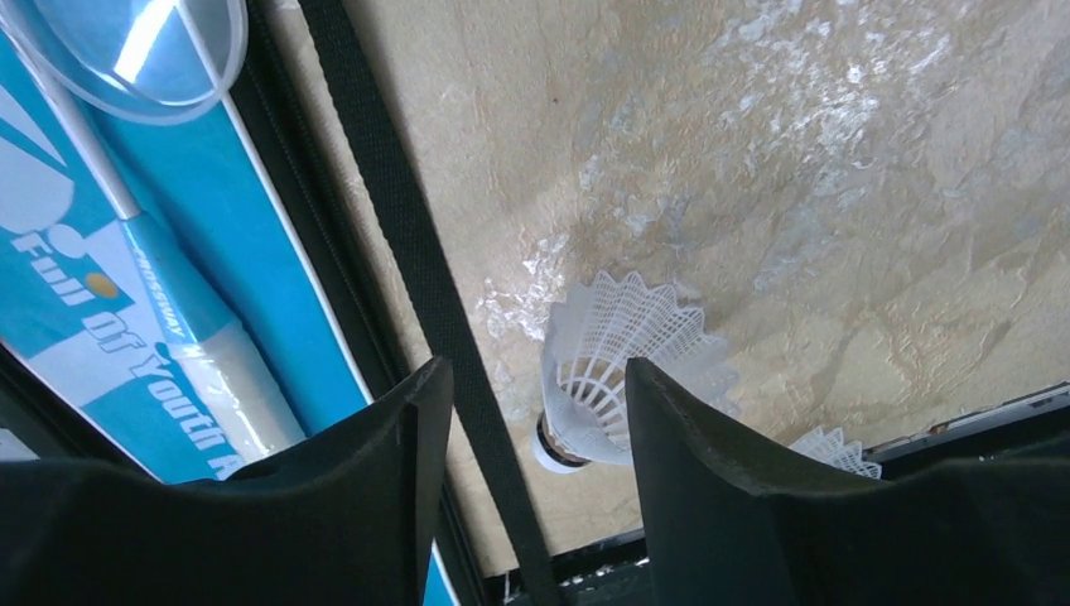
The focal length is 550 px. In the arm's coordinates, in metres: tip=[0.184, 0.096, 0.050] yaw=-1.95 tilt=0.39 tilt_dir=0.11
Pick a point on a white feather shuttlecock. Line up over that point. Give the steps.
White feather shuttlecock: pixel (618, 321)
Where the gripper would land: (566, 286)
Offset right in the picture ≈ 0.019 m
Offset up in the picture ≈ -0.007 m
Picture right, in the arm's axes = (cos(yaw), sin(yaw)) = (cos(-1.95), sin(-1.95)) = (-0.370, -0.929)
Picture up, in the arm's axes = (-sin(yaw), cos(yaw)) = (0.929, -0.370)
Move = offset right · picture right + offset up · picture up = 0.019 · (-0.370, -0.929) + (-0.007) · (0.929, -0.370) = (-0.014, -0.015) m
Goal = tip + move = (0.184, 0.096) + (-0.014, -0.015) = (0.170, 0.081) m
Length of the move = √((-0.014)² + (-0.015)²) = 0.021 m
Lined up to begin with (within 0.02 m)? 0.021 ≥ 0.02, so no
